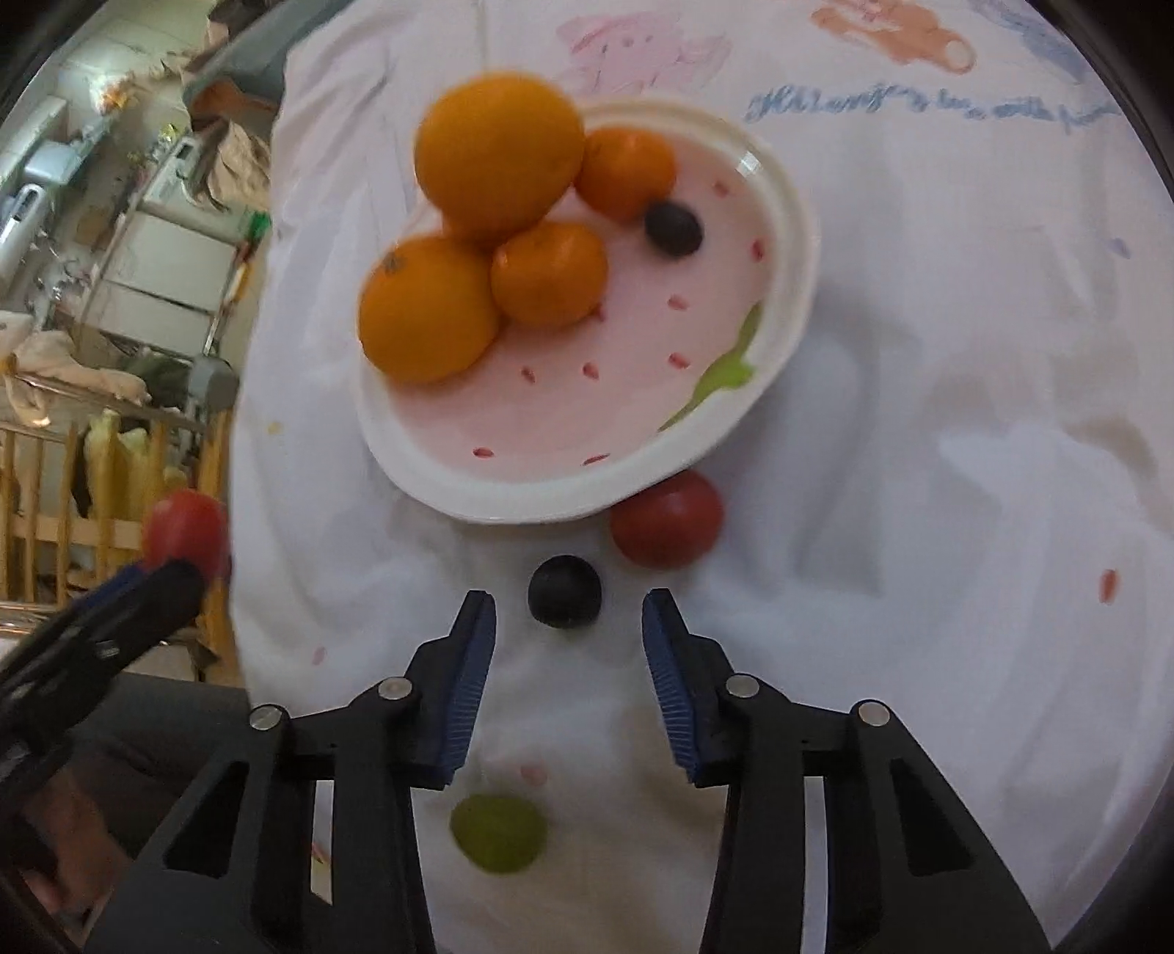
Query: How far away does the plate sit from the point where this was shot? A rough figure will do.
Result: 16 centimetres
Query: Set the gripper width for the red tomato at (670, 525): how wide is it? A rough figure will do.
Result: 3 centimetres
Query: Compute the depth of the white cloth at (935, 492) in camera coordinates. A rough figure will do.
Result: 10 centimetres
